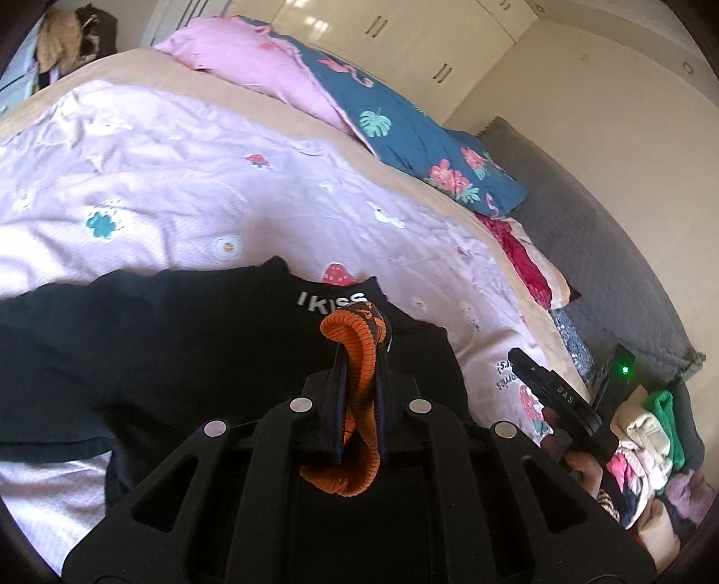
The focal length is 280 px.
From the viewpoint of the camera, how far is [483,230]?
1.129 m

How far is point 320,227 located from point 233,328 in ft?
0.756

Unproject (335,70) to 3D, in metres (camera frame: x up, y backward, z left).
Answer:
(0.813, -0.811, 0.090)

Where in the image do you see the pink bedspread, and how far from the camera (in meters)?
(180, 180), 0.291 meters

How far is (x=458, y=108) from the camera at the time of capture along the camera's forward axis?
235.1 centimetres

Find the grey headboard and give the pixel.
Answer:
[598,234]

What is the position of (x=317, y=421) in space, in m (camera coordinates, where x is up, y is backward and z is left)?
(-0.039, -0.073, 0.012)

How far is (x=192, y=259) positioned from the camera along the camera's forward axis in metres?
0.250

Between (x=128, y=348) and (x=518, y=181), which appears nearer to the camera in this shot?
(x=128, y=348)

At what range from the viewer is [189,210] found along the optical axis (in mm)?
278

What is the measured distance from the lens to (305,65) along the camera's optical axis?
76.8 centimetres

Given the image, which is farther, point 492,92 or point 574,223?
point 492,92

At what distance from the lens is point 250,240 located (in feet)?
1.030

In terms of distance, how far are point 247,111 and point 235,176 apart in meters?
0.389

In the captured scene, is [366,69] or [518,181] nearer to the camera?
[518,181]

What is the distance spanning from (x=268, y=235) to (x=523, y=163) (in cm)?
186.4

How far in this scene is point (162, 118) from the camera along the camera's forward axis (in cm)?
31.7

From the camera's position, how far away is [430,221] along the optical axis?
696 millimetres

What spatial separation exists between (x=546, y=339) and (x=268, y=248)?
0.898 meters
